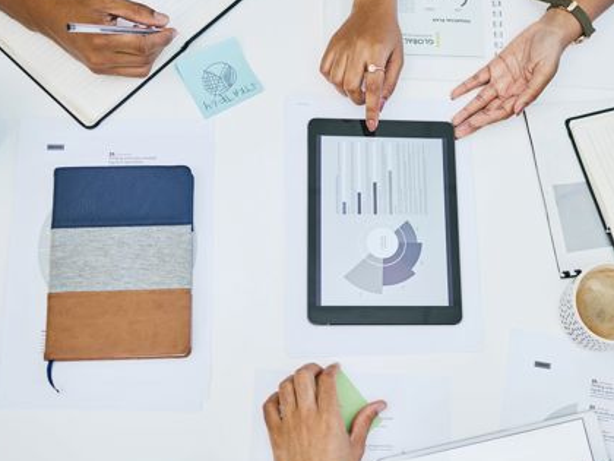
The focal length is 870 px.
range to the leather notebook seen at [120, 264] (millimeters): 873
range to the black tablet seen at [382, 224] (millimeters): 913
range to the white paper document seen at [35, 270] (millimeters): 877
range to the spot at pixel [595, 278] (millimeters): 890
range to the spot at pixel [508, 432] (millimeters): 873
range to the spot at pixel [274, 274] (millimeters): 901
